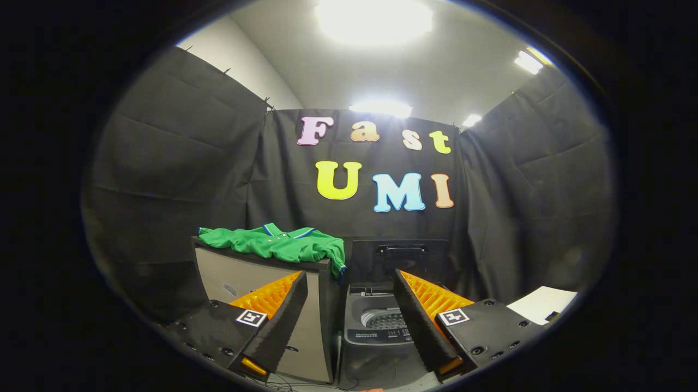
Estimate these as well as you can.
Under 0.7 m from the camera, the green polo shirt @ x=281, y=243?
yes

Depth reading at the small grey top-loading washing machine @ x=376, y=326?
about 0.436 m

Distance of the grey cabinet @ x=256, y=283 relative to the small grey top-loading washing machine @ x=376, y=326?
about 0.405 m

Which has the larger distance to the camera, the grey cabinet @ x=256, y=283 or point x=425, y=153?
point x=425, y=153

